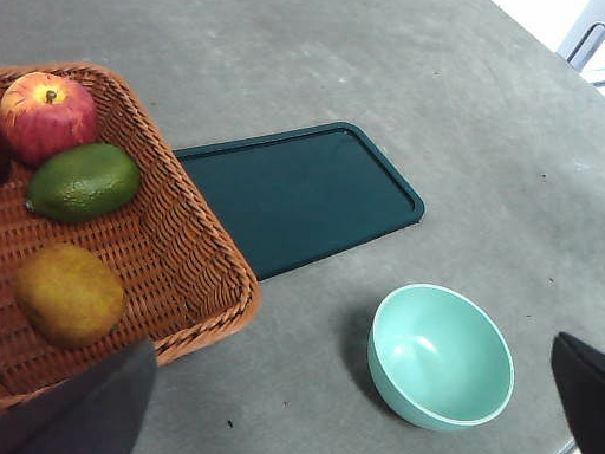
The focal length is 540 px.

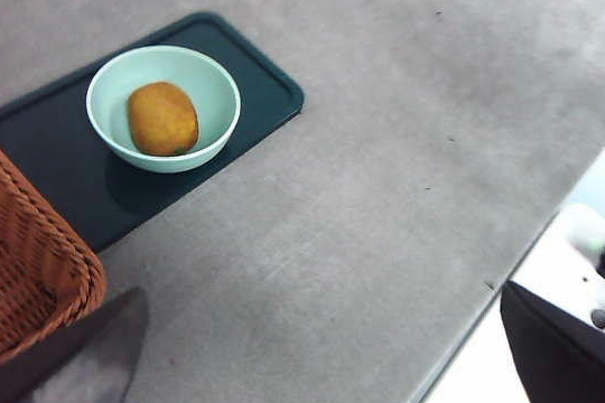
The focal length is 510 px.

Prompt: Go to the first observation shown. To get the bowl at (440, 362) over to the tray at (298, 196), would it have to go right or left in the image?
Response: Left

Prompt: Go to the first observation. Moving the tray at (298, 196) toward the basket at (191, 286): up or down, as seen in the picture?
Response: Down

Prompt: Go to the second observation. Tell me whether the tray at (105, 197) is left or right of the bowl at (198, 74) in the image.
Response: Left

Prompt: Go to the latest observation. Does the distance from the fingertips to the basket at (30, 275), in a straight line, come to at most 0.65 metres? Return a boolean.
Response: True

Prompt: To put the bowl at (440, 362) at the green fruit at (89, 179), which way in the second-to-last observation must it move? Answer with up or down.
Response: Up

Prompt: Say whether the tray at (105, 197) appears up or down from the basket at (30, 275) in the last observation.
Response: Up

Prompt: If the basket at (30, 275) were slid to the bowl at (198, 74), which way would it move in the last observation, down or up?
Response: Up

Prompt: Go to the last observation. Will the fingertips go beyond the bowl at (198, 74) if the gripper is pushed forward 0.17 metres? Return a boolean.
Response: False

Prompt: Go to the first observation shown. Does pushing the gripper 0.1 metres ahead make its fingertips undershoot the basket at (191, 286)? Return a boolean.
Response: True

